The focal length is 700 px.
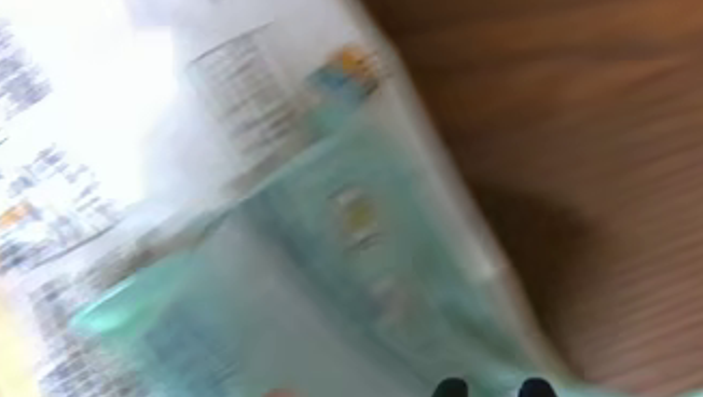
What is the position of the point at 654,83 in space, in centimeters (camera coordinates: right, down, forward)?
(9.1, -3.5, 19.7)

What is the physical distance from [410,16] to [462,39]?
0.056 ft

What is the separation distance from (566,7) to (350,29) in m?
0.077

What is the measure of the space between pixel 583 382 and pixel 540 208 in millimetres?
51

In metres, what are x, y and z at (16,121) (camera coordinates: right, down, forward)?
(-0.073, -0.017, 0.172)

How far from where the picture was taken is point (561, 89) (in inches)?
7.92

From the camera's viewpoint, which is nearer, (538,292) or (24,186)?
(24,186)

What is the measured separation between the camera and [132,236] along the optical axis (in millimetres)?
175

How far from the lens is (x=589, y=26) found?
0.202 m

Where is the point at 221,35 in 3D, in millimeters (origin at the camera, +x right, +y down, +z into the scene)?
(-28, -37, 165)

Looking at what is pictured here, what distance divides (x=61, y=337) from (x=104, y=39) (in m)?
0.071

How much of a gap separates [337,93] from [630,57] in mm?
96

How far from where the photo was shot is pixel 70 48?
0.170 metres

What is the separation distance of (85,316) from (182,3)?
0.077 m

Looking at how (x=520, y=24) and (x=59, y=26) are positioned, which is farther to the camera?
(x=520, y=24)

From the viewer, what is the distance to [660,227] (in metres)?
0.193

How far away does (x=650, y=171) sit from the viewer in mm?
195

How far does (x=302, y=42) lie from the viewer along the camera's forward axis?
0.538 ft

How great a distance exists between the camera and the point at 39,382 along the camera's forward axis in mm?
182

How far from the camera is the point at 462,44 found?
0.206 m

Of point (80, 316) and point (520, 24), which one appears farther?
point (520, 24)
